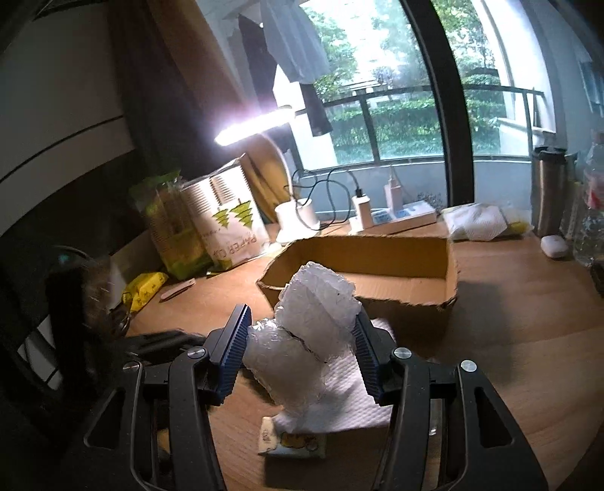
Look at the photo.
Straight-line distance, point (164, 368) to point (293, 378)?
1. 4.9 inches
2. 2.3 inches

2

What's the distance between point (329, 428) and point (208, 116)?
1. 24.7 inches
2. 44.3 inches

1

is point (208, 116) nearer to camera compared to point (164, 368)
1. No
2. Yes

1

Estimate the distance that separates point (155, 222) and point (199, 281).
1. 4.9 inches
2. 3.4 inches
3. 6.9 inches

3

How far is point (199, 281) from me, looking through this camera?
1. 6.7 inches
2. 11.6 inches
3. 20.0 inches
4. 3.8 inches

3

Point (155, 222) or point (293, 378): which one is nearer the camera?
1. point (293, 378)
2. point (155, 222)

1

